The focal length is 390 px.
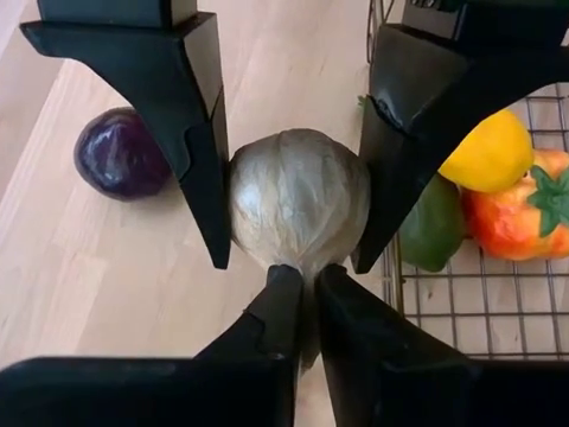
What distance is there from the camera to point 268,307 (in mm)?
77

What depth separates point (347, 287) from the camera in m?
0.090

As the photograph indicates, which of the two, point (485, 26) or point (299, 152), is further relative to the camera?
point (299, 152)

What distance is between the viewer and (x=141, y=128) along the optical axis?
0.246 m

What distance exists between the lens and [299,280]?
95mm

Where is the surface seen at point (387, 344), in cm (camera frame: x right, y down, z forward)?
(1.7, 2.2, 6.3)

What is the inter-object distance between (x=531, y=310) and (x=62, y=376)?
326 millimetres

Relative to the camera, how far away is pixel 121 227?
28.2cm

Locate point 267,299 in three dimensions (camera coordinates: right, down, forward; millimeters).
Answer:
(-4, 18, 81)

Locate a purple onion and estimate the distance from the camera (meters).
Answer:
(119, 151), 0.240 meters

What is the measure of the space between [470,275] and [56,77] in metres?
0.353

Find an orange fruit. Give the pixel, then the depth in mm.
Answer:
(537, 204), 233 mm

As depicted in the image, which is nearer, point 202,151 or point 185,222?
point 202,151

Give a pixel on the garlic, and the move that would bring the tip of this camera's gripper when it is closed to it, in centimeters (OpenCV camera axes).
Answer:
[298,198], offset (-0.3, -2.4, -0.6)

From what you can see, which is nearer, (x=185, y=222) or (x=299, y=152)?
(x=299, y=152)

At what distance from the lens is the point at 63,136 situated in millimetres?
291

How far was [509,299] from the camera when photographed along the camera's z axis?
11.18 inches

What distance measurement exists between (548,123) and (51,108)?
39.2 cm

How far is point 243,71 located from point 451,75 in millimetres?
250

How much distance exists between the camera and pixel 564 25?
0.277 feet
